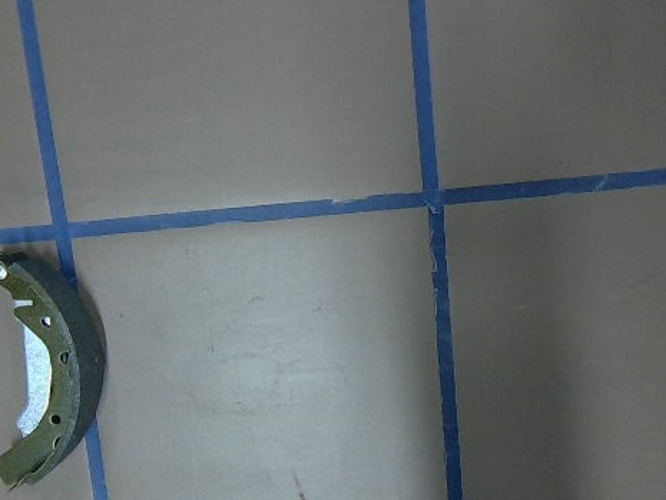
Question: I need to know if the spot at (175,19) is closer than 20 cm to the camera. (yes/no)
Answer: no

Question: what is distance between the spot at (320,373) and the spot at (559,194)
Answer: 18.9 cm

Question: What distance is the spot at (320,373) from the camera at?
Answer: 43.0 cm

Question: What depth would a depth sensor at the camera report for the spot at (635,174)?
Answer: 40.4 cm

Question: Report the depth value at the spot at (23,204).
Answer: 43.3 cm

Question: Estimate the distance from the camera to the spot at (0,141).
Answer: 43.0 cm

